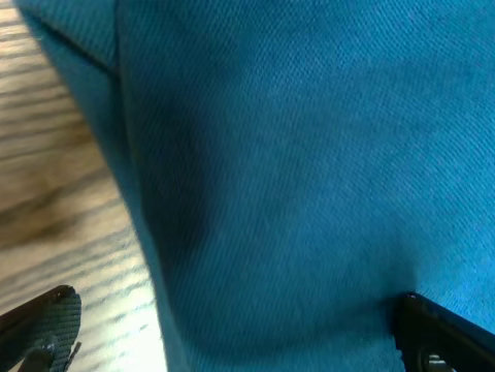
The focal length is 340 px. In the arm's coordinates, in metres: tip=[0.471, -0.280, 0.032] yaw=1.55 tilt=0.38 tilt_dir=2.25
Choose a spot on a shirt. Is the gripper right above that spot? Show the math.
Shirt: pixel (322, 155)
Going straight down, the gripper lands at: (237, 305)
Error right in the image ~ 0.021 m
Error up in the image ~ 0.043 m
Image right, in the arm's axes = (cos(yaw), sin(yaw)) = (cos(1.55), sin(1.55)) = (0.021, 1.000)
Image up, in the arm's axes = (-sin(yaw), cos(yaw)) = (-1.000, 0.021)
Move = error right * image right + error up * image up = 0.021 * (0.021, 1.000) + 0.043 * (-1.000, 0.021) = (-0.043, 0.022) m
Goal = tip + move = (0.471, -0.280) + (-0.043, 0.022) = (0.428, -0.258) m
Length of the move = sqrt((-0.043)**2 + 0.022**2) = 0.048 m
Lined up (within 0.02 m)? 0.048 >= 0.02, so no
